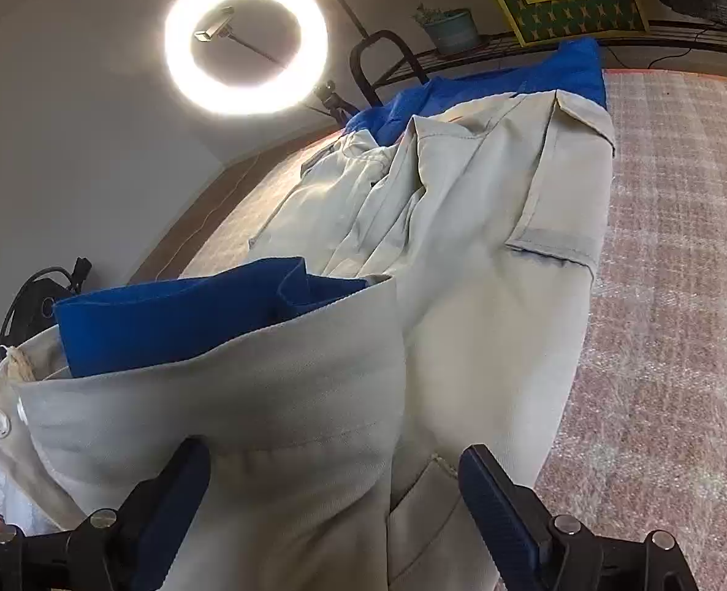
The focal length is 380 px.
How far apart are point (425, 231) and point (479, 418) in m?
0.14

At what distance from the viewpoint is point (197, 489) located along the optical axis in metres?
0.09

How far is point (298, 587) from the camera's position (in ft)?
0.33

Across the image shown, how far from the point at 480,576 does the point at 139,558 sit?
0.10 metres

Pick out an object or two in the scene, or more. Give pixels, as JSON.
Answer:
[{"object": "ring light", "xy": [244, 41]}]

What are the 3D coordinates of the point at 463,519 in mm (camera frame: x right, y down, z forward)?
(35, 73, 107)

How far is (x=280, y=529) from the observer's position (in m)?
0.11

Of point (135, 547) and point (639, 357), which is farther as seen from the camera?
point (639, 357)

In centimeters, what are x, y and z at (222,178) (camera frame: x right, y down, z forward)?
(-99.8, -87.4, 252.8)

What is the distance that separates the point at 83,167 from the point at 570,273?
9.248ft

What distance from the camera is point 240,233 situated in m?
0.54

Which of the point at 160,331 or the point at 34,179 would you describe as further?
the point at 34,179

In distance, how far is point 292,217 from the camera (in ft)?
1.12

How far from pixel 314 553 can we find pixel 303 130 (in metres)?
2.25

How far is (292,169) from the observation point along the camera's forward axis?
2.004 feet

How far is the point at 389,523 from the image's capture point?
0.12 metres

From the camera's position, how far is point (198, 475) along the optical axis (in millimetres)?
89

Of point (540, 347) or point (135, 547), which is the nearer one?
point (135, 547)
